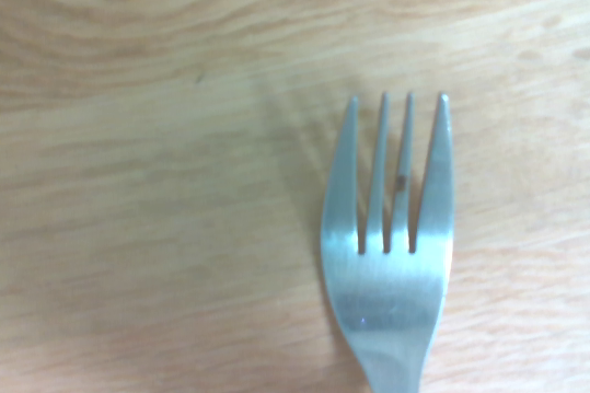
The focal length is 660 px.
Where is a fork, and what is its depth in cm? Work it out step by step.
Pixel: (386, 291)
Opposite edges: (322, 259), (450, 259)
Size in pixels = 450 - 322 = 128 px
Actual size ≈ 2.7 cm
Distance = focal length · actual size / size in pixels = 660 · 2.7 / 128 = 13.9 cm
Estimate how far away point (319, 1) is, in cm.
14.6
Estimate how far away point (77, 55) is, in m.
0.146
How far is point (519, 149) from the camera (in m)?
0.145
